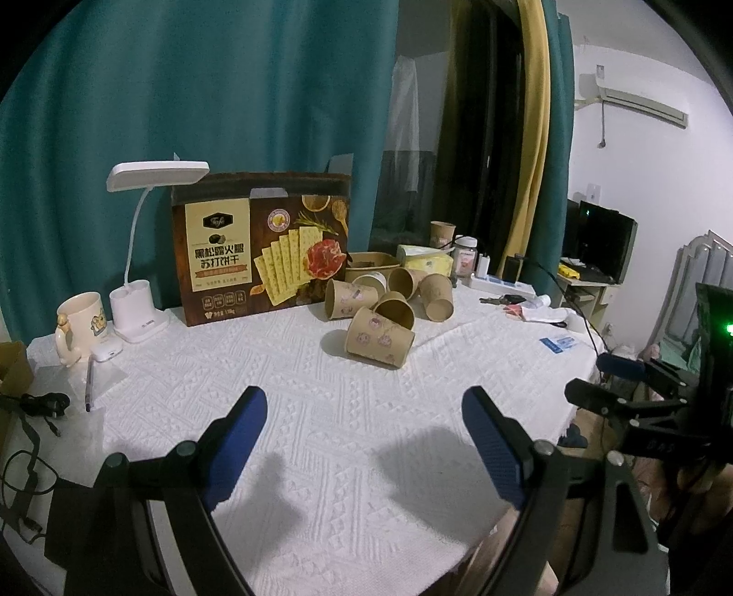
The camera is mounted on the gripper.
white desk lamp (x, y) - (133, 306)
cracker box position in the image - (264, 247)
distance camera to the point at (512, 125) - 0.926 m
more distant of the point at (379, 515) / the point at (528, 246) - the point at (528, 246)
